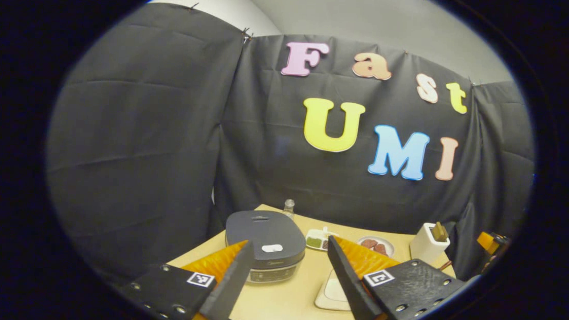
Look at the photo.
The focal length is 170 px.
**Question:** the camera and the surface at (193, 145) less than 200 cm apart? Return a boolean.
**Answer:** True

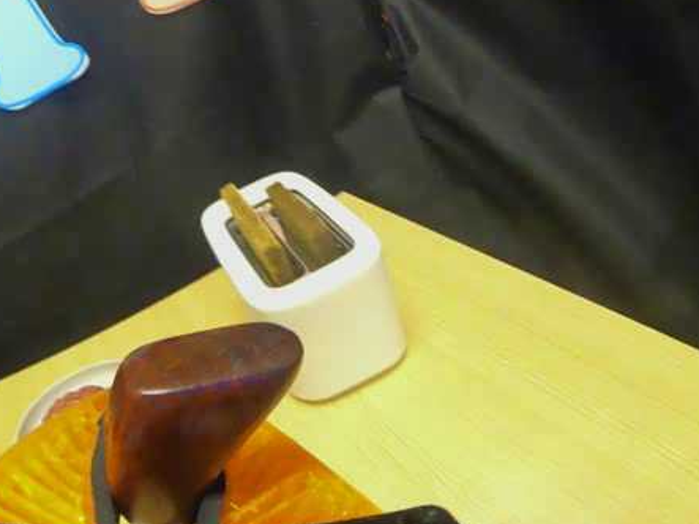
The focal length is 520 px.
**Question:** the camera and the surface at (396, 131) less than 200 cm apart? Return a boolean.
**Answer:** True

